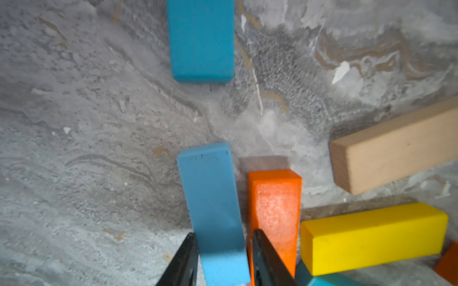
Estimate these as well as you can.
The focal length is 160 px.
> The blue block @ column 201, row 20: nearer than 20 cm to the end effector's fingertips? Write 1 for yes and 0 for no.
1
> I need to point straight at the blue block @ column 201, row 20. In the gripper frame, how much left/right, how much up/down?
left 1.0 cm, then up 10.2 cm
